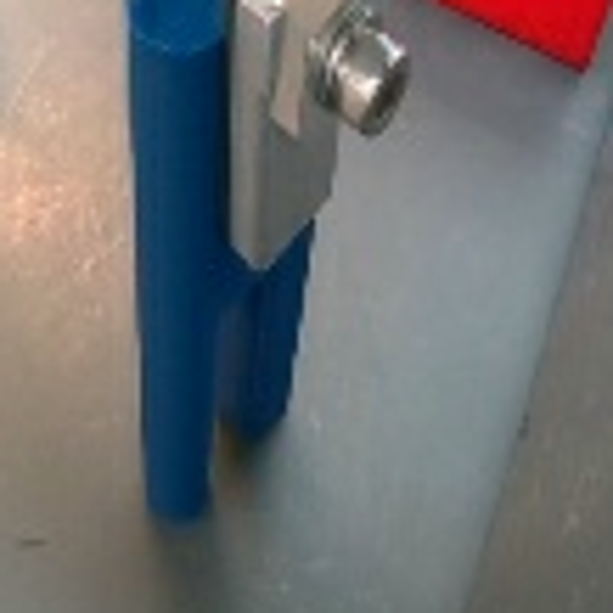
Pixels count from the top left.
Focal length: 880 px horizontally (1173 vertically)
lens-to-spot at pixel column 98, row 396 distance:
20cm
distance the spot at pixel column 154, row 132 to the spot at pixel column 334, row 373:
9cm
depth diff the spot at pixel column 537, row 182 - the spot at pixel column 334, row 373:
4cm
closer to viewer the spot at pixel column 160, row 390 vs the spot at pixel column 154, row 132:
the spot at pixel column 154, row 132
estimated depth of the spot at pixel column 182, row 334:
16cm
the spot at pixel column 188, row 463 to the spot at pixel column 98, row 396 dist:
3cm
